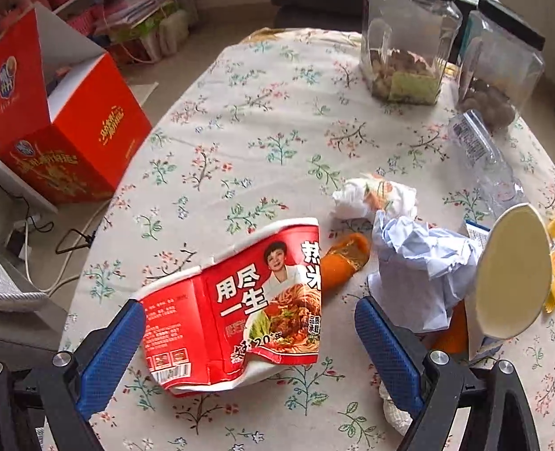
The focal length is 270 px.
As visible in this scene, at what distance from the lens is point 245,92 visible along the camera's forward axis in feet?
1.01

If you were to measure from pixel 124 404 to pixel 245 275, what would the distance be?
6.29 inches

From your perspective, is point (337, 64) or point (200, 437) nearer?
point (200, 437)

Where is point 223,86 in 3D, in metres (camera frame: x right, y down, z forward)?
(-0.069, -0.186, 0.325)

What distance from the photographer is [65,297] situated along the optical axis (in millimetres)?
485

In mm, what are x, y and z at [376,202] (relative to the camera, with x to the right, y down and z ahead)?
(75, -17, 194)

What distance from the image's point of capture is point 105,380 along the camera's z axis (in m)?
0.07

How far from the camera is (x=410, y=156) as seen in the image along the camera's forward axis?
0.809 ft

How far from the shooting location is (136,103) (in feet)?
1.98

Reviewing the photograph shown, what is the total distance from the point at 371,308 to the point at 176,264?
172 millimetres

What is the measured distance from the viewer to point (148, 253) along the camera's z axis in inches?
8.89

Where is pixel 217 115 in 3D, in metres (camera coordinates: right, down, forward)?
(-0.068, -0.130, 0.298)

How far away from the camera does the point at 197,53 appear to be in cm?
87.6

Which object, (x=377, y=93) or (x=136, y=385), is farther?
(x=377, y=93)

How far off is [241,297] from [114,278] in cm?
14.2

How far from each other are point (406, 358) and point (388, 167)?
0.21 m

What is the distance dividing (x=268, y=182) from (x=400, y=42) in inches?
8.13

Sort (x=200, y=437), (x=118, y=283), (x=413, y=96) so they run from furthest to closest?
(x=413, y=96) > (x=118, y=283) > (x=200, y=437)

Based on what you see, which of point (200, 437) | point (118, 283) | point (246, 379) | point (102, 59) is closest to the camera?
point (246, 379)

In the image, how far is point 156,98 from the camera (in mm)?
772

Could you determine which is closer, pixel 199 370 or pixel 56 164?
pixel 199 370

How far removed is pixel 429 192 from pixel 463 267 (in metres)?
0.11

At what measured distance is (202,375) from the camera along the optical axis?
135mm
